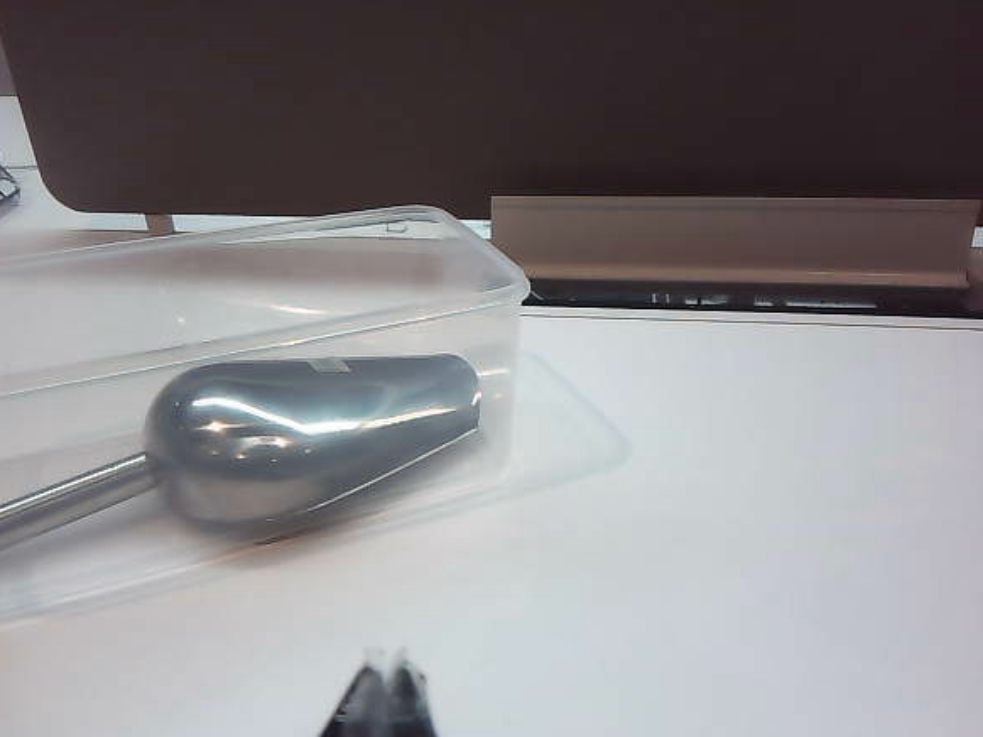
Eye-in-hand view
Operator: teleop check: sideways distance from claw to the scoop in millimetres? No need to be exact.
Robot: left: 85
Operator: Looking down the gripper's axis, how far ahead of the tips is the scoop in millimetres? No need to be exact. Just the number.
Robot: 215
